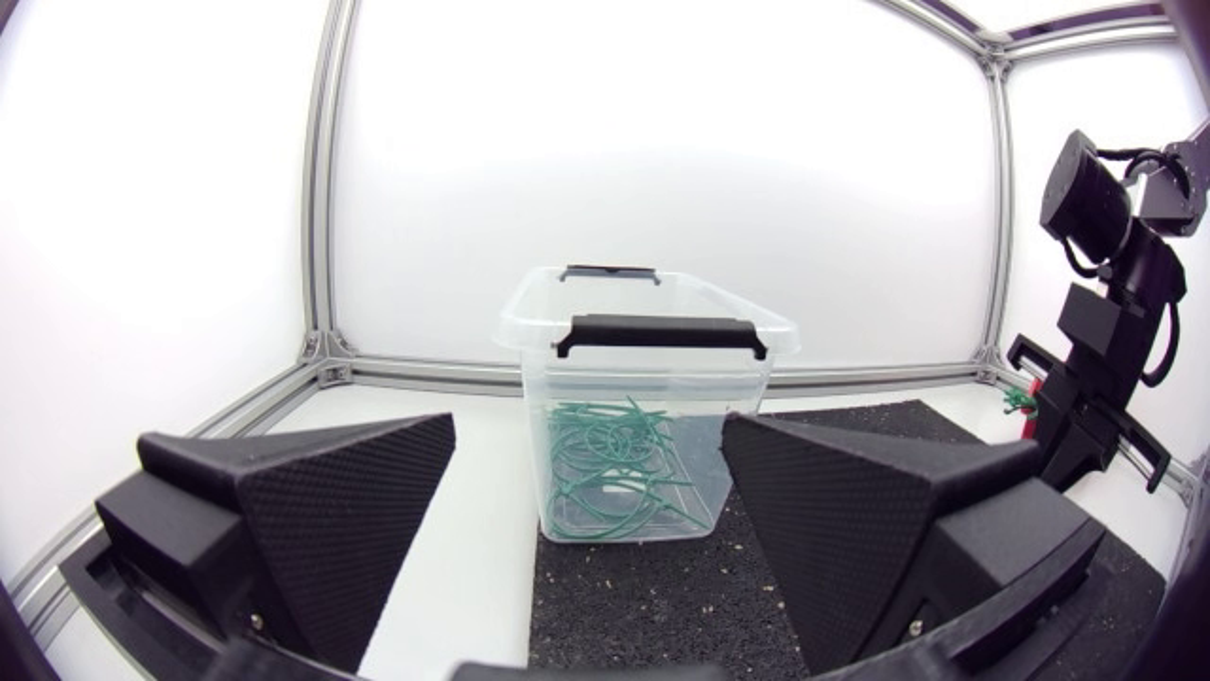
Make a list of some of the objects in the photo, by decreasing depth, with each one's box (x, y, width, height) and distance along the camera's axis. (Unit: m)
1. green cable: [546, 397, 163, 144]; 0.261 m
2. clear plastic storage bin: [495, 267, 303, 276]; 0.242 m
3. black rubber mat: [529, 401, 634, 278]; 0.233 m

